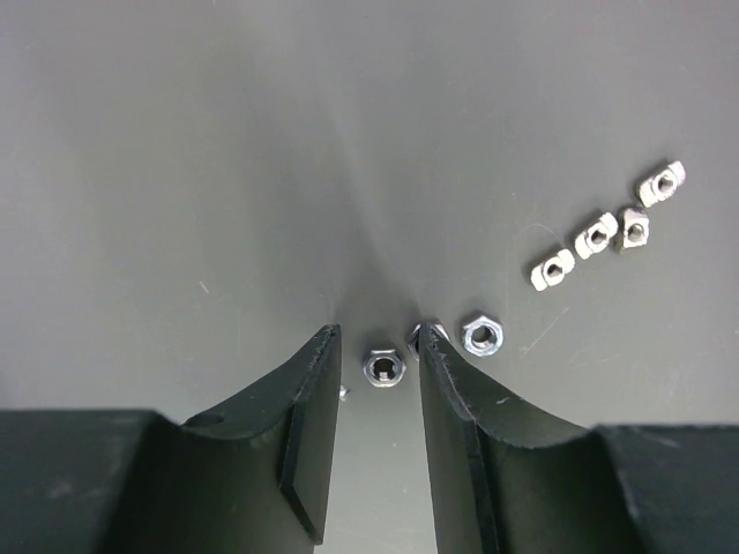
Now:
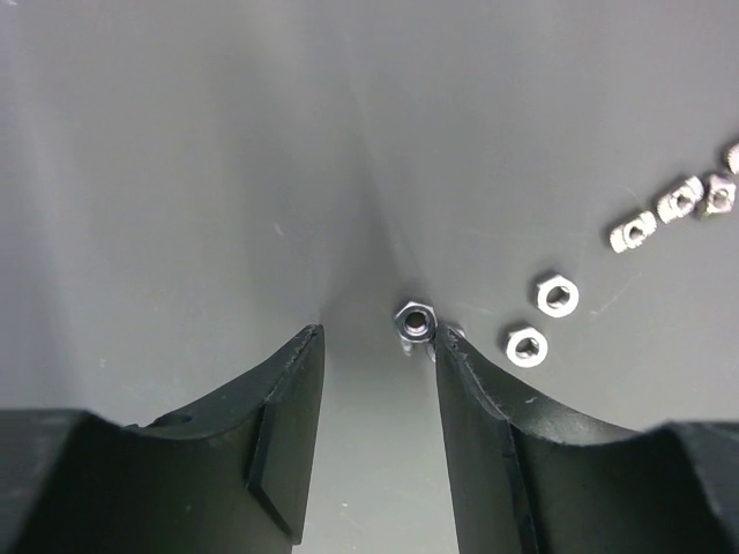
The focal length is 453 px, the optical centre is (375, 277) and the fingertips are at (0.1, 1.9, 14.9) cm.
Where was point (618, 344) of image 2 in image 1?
[550, 378]
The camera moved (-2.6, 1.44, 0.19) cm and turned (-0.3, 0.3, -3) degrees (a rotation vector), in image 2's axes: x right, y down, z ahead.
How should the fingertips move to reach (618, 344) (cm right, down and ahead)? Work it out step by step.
In image 1: (550, 378)
Lens distortion: small
Without the rotation = (550, 378) rotated by (0.3, -0.3, 3) degrees = (542, 384)
Disparity in x = 542 - 618 = -76 px
Pixels from centre = 542 - 375 = 167 px
Depth = (focal length * move right - pixels from centre * move ahead) / disparity = (453 * (-2.6) - 167 * 0.19) / (-76) = (-1177.8 - 31.73) / (-76) = -1209.53 / (-76) = 15.9 cm
Right of the camera = (x - centre x) * depth / focal length = (618 - 375) * 15.9 / 453 = 8.5 cm
Down from the camera = (y - centre y) * depth / focal length = (344 - 277) * 15.9 / 453 = 2.4 cm
Offset = (right, down, depth) - fingertips = (8.5, 2.4, 15.9) - (0.1, 1.9, 14.9) = (8.4, 0.5, 1.0) cm
Between the fingers? no
